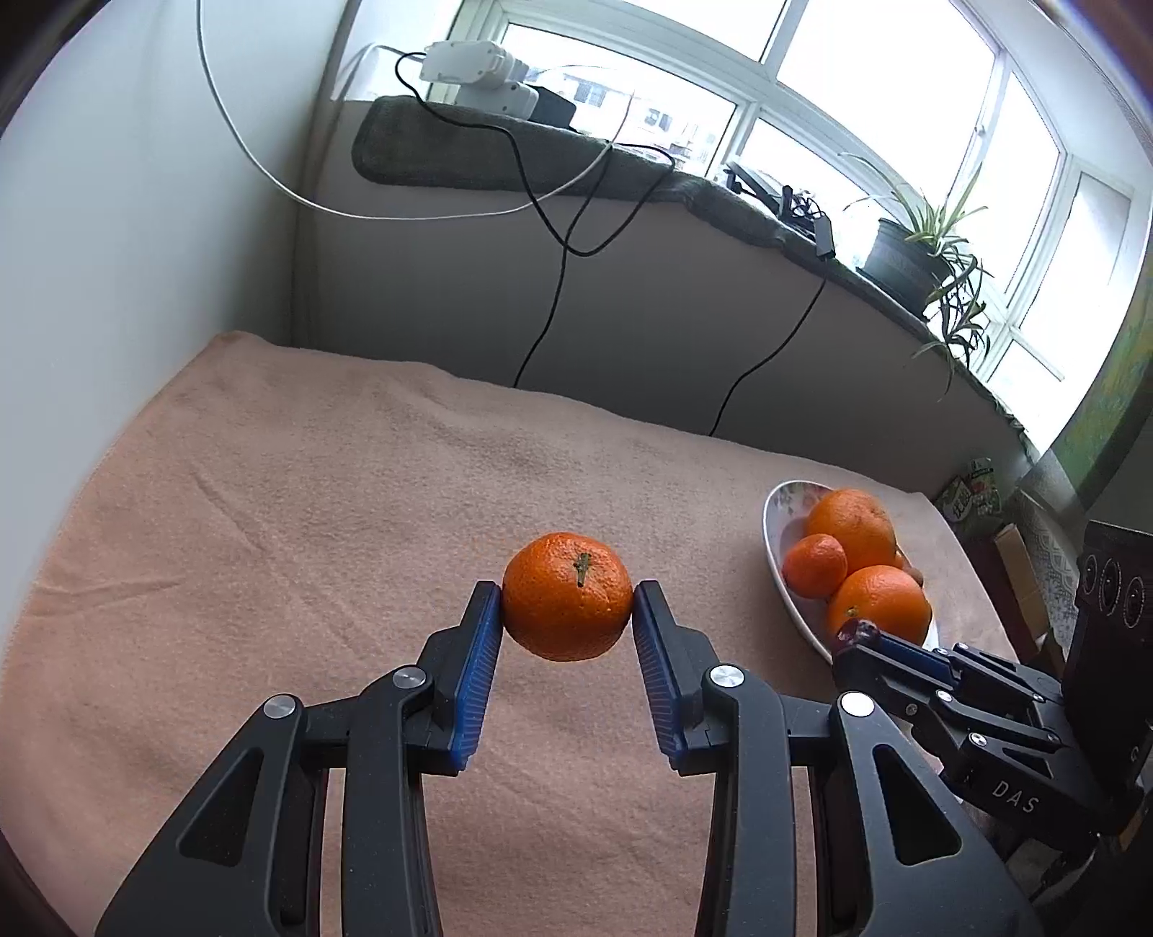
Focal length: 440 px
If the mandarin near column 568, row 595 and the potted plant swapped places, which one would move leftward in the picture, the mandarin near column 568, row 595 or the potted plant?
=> The potted plant.
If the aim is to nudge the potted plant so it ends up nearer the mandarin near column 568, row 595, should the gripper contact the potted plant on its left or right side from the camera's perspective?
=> Right.
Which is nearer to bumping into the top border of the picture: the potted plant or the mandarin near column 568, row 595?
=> The potted plant.
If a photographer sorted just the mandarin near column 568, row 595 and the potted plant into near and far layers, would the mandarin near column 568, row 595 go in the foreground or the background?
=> The foreground.
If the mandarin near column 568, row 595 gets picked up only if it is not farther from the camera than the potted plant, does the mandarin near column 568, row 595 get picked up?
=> Yes.
